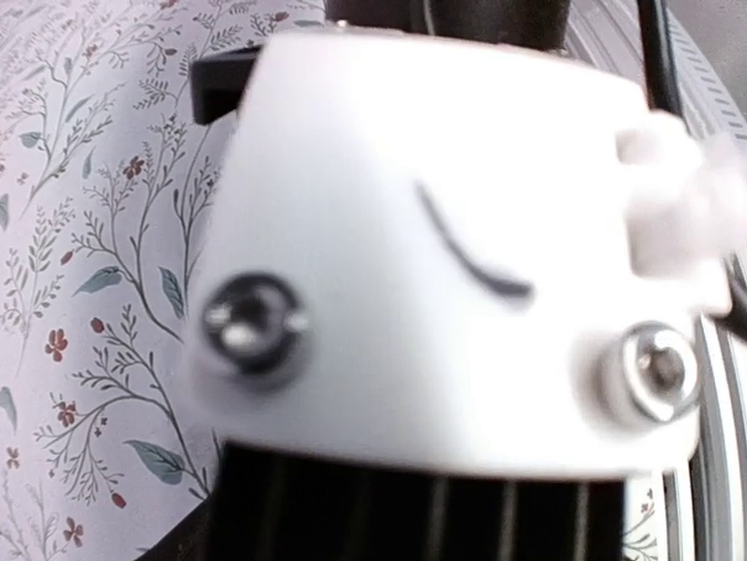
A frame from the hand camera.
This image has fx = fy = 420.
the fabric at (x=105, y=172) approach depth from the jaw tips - 148 millimetres.
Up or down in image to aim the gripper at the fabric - Up.
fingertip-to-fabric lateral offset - Left: 161 millimetres.
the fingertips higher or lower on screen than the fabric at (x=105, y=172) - Lower.
